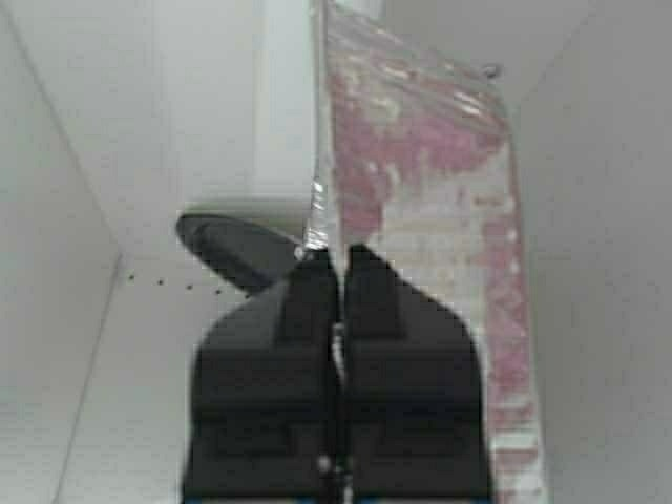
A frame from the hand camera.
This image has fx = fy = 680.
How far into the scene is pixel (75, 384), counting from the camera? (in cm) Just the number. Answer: 60.9
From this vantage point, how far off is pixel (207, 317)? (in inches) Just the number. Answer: 28.3
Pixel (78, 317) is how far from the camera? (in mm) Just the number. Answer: 605
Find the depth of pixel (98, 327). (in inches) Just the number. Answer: 26.3
